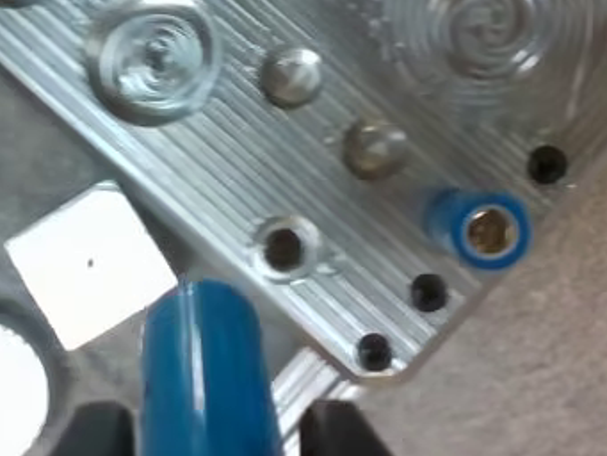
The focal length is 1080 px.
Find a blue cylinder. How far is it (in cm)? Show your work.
Position in the image: (479, 225)
Endpoints: (475, 267), (481, 193)
Span in pixels = √((481 - 475)² + (267 - 193)²) = 74 px
True span ≈ 1.7 cm
Depth = focal length × true span / span in pixels = 1080 × 1.7 / 74 = 24.8 cm
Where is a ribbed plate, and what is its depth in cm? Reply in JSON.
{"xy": [472, 11], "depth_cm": 29.6}
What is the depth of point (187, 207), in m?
0.306
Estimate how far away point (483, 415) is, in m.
0.352
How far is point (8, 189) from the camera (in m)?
0.371
